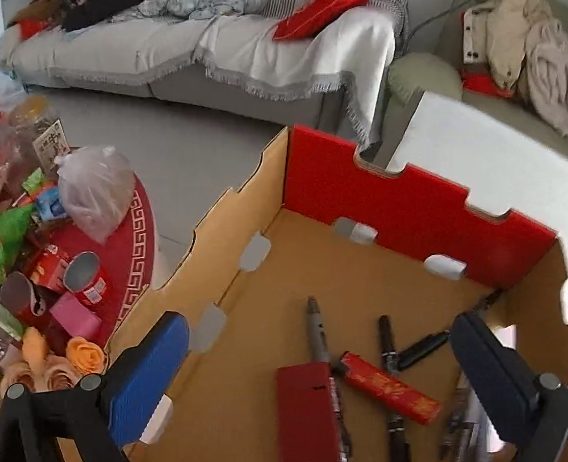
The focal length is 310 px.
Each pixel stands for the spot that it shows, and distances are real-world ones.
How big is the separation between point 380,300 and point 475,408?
116 millimetres

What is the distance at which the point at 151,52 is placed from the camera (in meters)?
1.05

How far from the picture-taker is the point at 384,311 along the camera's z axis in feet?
0.76

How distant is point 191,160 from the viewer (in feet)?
3.64

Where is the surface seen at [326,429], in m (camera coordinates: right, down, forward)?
(0.022, 0.120, 0.161)

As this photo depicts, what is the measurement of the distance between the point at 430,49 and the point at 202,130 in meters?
1.12

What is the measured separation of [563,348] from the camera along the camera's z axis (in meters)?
0.13

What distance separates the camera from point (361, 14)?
2.440ft

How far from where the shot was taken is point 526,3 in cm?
73.8

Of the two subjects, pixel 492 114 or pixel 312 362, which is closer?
pixel 312 362

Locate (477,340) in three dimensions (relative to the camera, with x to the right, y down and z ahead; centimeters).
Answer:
(5.9, 3.5, 8.0)

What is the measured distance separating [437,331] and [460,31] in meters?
1.28

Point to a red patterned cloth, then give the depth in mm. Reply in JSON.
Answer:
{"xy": [139, 229], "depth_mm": 502}

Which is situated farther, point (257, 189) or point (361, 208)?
point (361, 208)

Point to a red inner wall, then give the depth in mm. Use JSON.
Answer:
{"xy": [409, 203], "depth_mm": 230}

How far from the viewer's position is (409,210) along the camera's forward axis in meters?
0.23

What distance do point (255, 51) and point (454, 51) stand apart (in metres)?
0.80

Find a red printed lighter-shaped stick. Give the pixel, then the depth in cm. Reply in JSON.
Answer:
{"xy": [391, 387], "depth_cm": 17.5}

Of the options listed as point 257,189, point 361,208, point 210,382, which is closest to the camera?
point 210,382

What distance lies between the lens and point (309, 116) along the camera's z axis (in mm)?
1042

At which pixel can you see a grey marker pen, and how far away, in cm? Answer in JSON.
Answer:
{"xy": [318, 336], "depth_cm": 20.6}

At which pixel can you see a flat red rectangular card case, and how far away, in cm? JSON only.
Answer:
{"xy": [305, 415], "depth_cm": 16.8}
